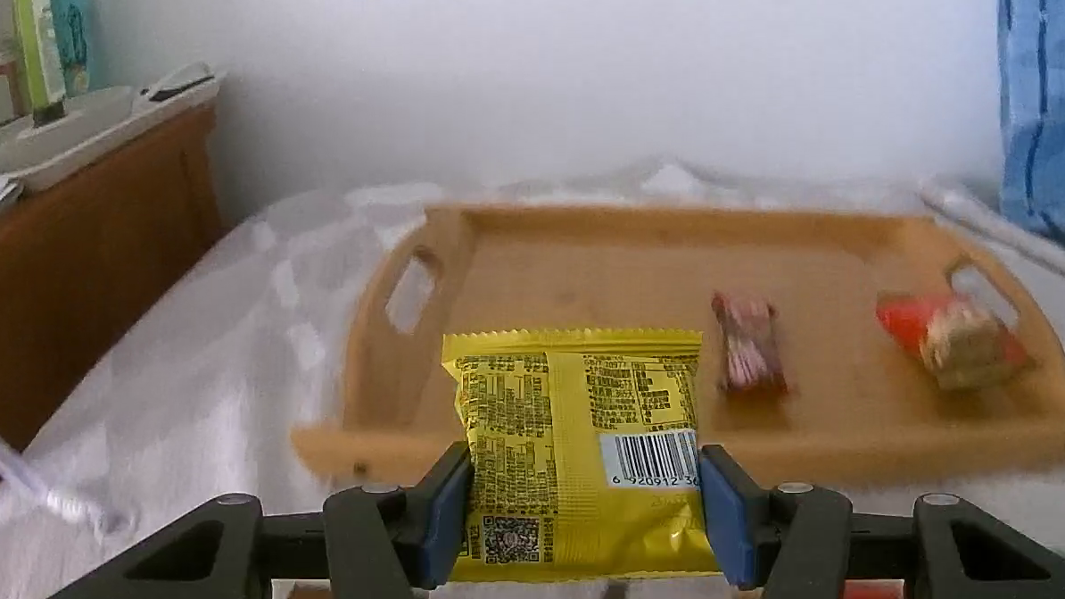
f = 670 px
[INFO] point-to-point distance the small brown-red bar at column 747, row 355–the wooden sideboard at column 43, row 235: 18.3 inches
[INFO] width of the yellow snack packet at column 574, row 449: 2.0 inches
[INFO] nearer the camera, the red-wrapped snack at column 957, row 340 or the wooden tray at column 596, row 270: the red-wrapped snack
